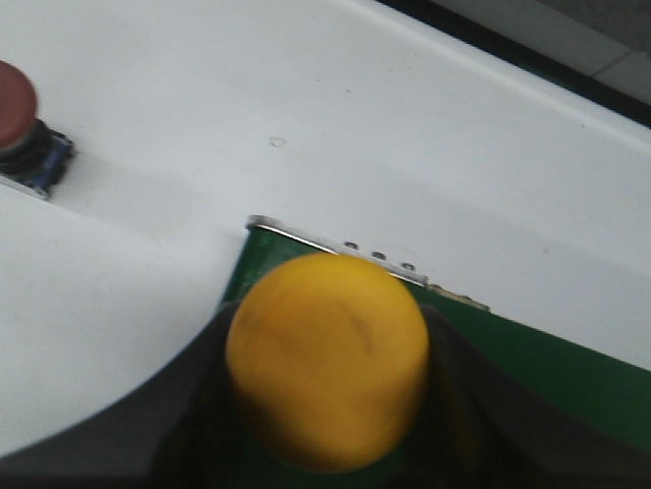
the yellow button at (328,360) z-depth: 9.5 centimeters
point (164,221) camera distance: 26.7 centimeters
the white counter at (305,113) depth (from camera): 30.1 centimeters
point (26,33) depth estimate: 27.3 centimeters
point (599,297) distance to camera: 31.8 centimeters
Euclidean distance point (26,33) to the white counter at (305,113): 15.7 centimeters
